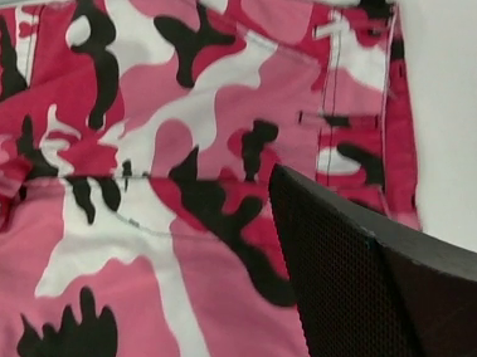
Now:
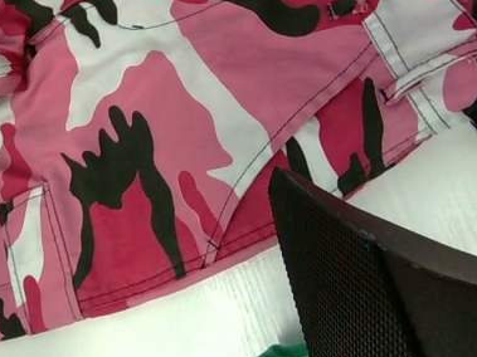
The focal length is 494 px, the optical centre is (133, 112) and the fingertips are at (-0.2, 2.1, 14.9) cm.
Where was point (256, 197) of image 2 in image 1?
out of view
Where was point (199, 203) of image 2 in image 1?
out of view
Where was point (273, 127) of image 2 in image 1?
out of view
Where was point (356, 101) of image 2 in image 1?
out of view
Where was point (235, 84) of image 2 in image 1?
[210, 332]
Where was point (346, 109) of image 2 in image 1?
out of view
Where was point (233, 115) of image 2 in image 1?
out of view
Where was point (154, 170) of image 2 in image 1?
out of view
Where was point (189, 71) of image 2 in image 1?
[172, 299]
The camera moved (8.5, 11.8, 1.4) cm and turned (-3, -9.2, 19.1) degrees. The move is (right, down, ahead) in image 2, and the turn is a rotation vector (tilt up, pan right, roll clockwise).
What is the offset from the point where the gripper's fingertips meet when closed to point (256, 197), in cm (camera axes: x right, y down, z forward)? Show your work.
In image 1: out of view, so can't triangulate
Depth by eye ≈ 30.6 cm
Right of the camera = (x - centre x) · depth / focal length = (256 - 133) · 30.6 / 494 = 7.6 cm
Down from the camera = (y - centre y) · depth / focal length = (197 - 112) · 30.6 / 494 = 5.3 cm
Offset = (right, down, depth) - fingertips = (7.6, 5.3, 30.6) - (-0.2, 2.1, 14.9) = (7.8, 3.2, 15.7) cm
Would the fingertips close on that exact spot? no
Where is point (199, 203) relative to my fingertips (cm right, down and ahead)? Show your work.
In image 1: out of view, so can't triangulate
Depth by eye ≈ 32.3 cm
Right of the camera = (x - centre x) · depth / focal length = (199 - 133) · 32.3 / 494 = 4.3 cm
Down from the camera = (y - centre y) · depth / focal length = (203 - 112) · 32.3 / 494 = 5.9 cm
Offset = (right, down, depth) - fingertips = (4.3, 5.9, 32.3) - (-0.2, 2.1, 14.9) = (4.5, 3.8, 17.4) cm
Would the fingertips close on that exact spot? no
